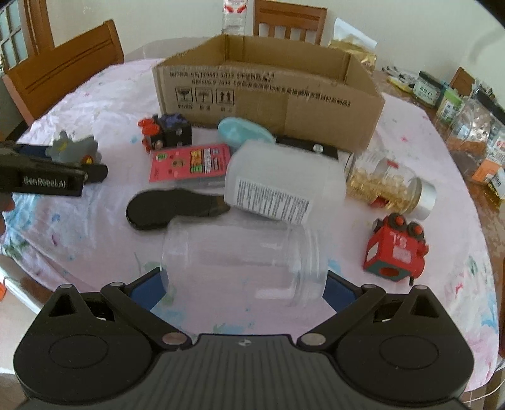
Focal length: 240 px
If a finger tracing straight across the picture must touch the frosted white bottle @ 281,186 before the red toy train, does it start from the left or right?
left
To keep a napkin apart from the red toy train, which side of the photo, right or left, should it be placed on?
left
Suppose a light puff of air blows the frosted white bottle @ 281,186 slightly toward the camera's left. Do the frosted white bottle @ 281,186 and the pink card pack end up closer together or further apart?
closer together
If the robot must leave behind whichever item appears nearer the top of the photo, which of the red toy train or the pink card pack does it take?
the red toy train
